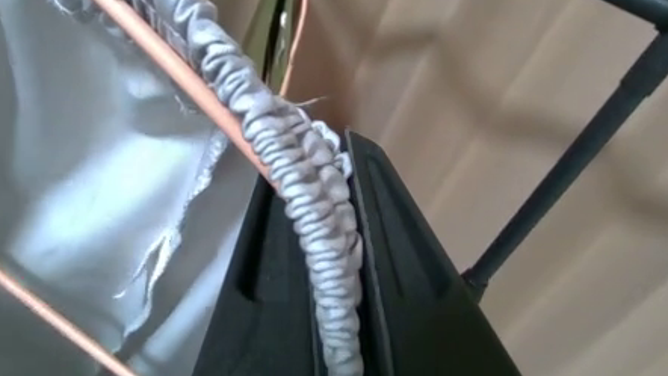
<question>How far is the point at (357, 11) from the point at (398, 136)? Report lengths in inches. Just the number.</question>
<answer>6.5</answer>
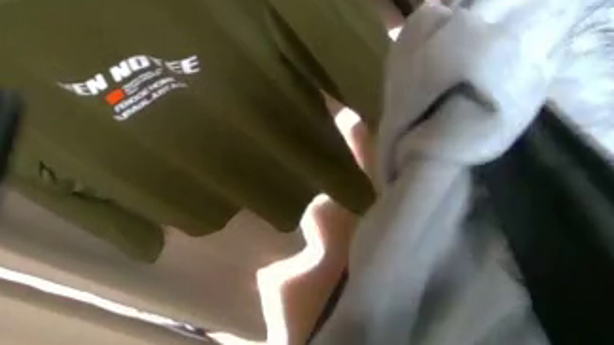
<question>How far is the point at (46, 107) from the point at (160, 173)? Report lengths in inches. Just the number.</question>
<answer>7.0</answer>
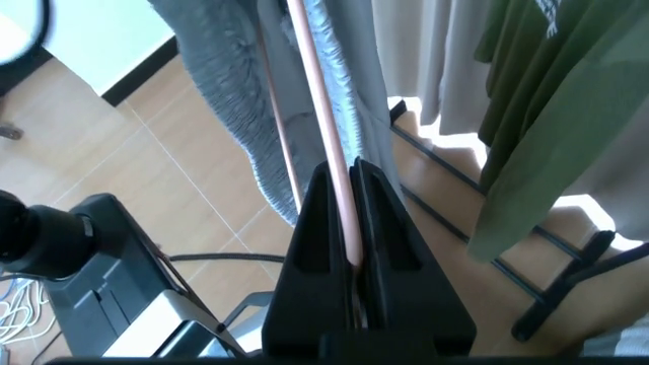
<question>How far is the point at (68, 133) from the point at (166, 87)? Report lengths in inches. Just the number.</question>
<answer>24.6</answer>
